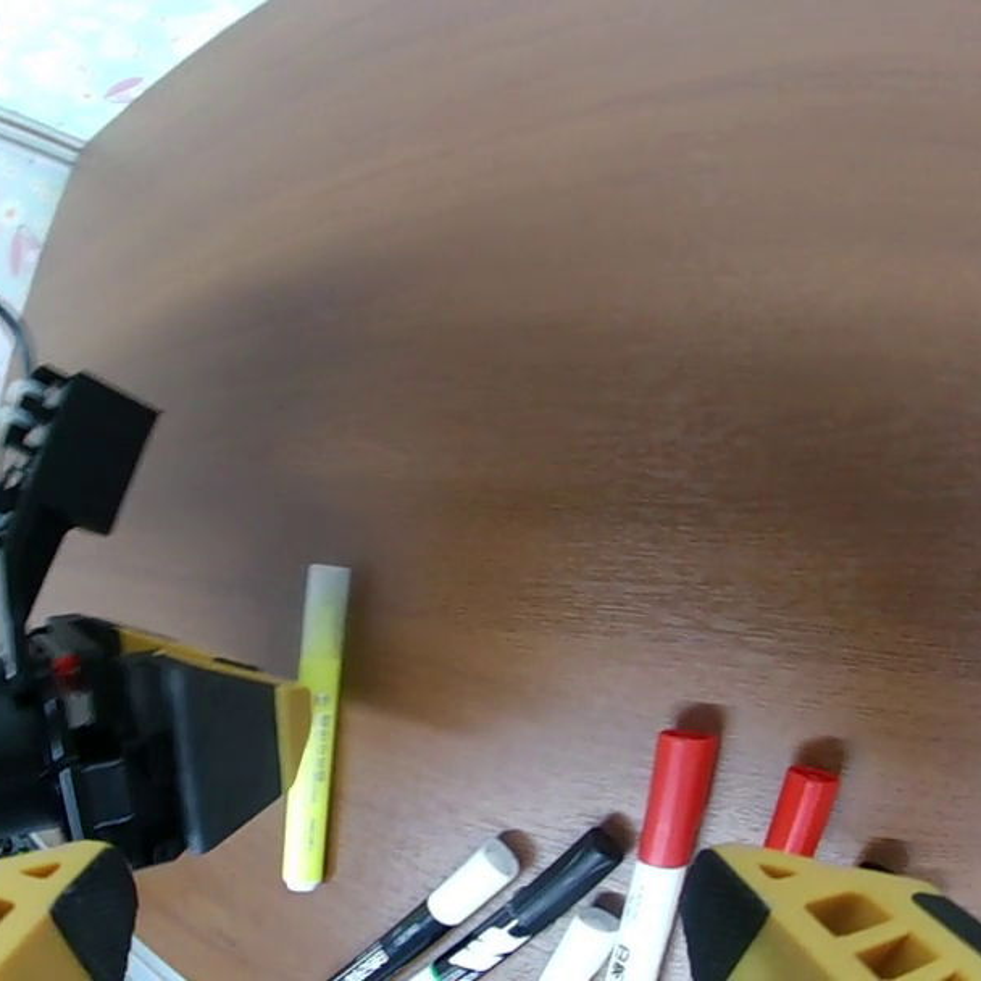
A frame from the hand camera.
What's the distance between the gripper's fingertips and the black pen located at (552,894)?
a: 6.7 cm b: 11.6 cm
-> b
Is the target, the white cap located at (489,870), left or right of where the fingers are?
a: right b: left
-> a
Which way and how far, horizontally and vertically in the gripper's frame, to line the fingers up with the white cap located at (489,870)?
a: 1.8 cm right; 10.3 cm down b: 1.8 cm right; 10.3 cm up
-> a
